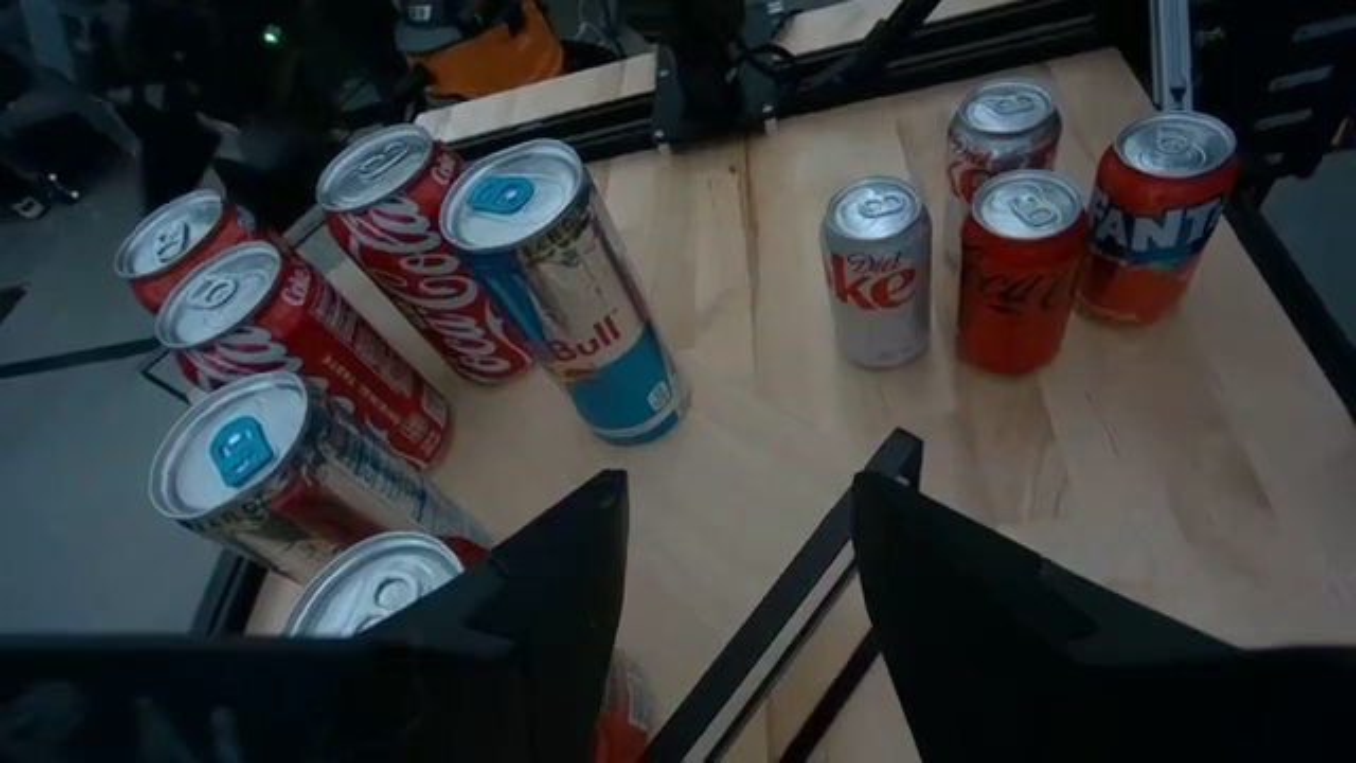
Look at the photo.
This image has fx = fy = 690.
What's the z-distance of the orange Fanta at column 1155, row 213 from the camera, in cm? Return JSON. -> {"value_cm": 36.7}
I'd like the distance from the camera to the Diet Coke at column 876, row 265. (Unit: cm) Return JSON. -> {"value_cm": 39.3}
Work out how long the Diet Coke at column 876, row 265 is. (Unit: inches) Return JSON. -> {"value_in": 5.1}
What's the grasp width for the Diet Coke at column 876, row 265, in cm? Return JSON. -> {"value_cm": 6.0}
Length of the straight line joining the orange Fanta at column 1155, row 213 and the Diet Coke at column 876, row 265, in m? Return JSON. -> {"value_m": 0.149}
